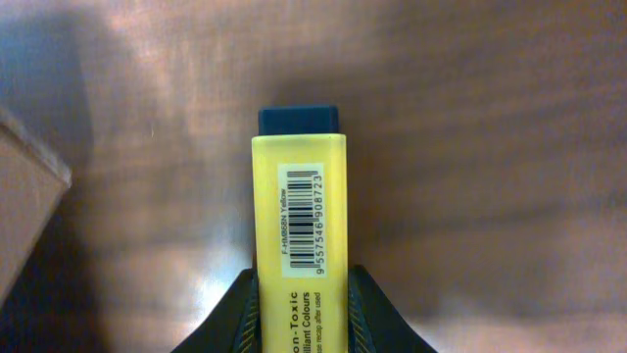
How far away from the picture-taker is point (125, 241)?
0.11 m

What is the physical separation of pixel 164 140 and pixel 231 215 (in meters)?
0.03

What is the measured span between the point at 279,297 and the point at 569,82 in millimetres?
97

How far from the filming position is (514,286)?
93mm

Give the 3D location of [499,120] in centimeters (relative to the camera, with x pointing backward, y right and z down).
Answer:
(-9.0, 5.4, -1.6)

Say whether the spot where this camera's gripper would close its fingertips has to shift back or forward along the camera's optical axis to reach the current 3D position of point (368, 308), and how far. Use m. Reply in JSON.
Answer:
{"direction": "back", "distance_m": 0.028}

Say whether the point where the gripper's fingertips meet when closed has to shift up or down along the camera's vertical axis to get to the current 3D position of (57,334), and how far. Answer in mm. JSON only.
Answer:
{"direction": "down", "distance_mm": 22}

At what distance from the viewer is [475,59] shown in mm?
89

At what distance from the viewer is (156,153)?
0.10 meters

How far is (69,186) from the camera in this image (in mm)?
107

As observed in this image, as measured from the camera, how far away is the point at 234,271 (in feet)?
0.34

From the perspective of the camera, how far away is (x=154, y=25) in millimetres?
99

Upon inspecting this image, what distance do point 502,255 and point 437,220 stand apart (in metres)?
0.02

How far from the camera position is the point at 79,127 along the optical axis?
0.344 ft

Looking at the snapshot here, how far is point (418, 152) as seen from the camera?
0.09m

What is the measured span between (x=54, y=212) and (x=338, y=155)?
10.3 cm

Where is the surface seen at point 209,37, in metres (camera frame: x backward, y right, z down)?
(-0.097, -0.031, -0.042)

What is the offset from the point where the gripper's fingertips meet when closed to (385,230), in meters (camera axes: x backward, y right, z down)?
(-0.001, 0.023, -0.018)

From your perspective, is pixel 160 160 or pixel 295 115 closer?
pixel 295 115

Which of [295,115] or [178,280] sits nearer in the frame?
[295,115]

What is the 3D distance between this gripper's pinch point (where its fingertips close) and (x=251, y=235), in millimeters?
25

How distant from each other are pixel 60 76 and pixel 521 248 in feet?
0.51

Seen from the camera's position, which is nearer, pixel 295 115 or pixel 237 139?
pixel 295 115

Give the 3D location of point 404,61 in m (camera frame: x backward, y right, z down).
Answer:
(-0.091, 0.027, -0.033)

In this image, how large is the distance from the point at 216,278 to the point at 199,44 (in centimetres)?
7.5
